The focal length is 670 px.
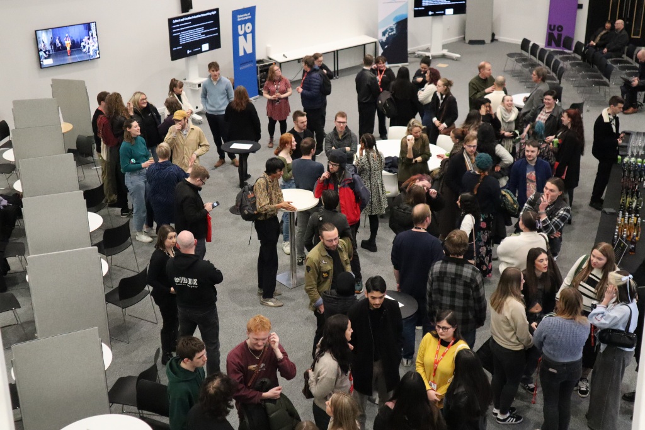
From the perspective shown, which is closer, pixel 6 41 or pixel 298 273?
pixel 298 273

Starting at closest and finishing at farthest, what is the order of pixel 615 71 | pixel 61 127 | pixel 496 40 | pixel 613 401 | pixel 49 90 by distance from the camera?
pixel 613 401 → pixel 61 127 → pixel 49 90 → pixel 615 71 → pixel 496 40

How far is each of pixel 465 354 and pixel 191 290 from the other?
2.11 m

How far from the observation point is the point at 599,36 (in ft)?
43.4

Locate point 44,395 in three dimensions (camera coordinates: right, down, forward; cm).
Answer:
(-185, 120, 448)

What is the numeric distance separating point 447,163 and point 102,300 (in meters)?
3.49

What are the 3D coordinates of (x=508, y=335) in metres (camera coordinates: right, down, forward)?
(1.25, 0.81, 4.51)

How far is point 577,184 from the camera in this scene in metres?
7.94

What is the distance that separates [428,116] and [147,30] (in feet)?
16.7

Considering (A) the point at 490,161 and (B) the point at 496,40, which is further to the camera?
(B) the point at 496,40

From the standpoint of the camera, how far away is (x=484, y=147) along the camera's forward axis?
24.0 ft

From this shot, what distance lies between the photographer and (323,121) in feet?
32.4

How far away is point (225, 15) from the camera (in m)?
12.1

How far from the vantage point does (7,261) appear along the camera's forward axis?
7.16 m

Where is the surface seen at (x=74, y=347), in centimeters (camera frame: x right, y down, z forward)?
(-167, 89, 453)

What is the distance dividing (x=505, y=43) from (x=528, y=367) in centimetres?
1270

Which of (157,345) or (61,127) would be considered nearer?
(157,345)

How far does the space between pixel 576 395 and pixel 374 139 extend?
3.00 meters

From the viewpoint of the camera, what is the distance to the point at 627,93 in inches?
449

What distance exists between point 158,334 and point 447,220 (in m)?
2.97

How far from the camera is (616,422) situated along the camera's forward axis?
464 centimetres

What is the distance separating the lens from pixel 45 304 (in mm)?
5273

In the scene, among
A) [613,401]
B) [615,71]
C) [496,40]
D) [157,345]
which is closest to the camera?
[613,401]
